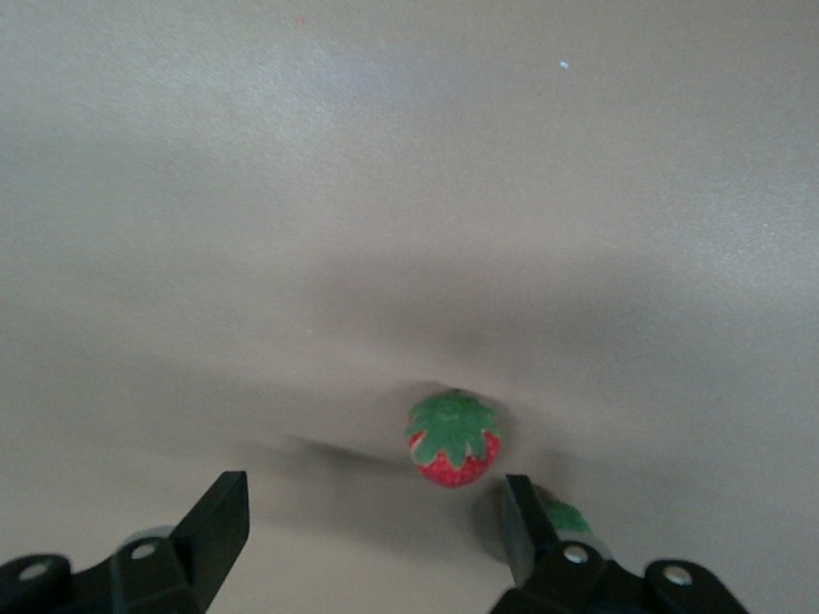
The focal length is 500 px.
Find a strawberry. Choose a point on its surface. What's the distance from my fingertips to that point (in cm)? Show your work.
Where the fingertips would meet: pixel (380, 489), depth ≈ 16.4 cm
Strawberry: pixel (453, 434), depth ≈ 15.8 cm
Ahead = object depth − fingertip depth = 15.8 − 16.4 = -0.6 cm
Right of the fingertips ≈ 2.4 cm
Down from the fingertips ≈ -2.0 cm
Straight-line distance = √(ahead² + right² + down²) = √((-0.6)² + 2.4² + (-2.0)²) = 3.2 cm
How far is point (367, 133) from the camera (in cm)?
16.2
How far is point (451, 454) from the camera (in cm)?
15.7
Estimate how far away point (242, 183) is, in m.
0.167
